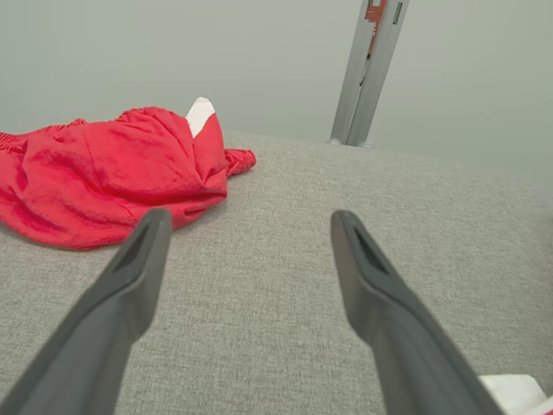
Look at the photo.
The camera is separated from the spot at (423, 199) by 14 inches.
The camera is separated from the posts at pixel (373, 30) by 27 inches.
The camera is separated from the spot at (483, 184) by 16 inches.
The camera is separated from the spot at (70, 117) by 29 inches.
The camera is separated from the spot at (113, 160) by 11 inches.
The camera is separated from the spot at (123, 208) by 10 inches.
